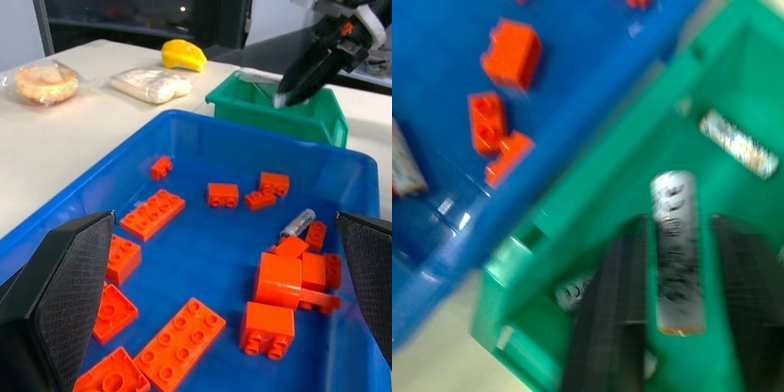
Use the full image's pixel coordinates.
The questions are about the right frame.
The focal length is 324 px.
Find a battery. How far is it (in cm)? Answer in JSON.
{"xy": [674, 246], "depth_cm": 9.9}
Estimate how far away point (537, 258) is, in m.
0.109
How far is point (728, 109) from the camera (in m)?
0.185
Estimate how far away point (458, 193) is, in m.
0.184
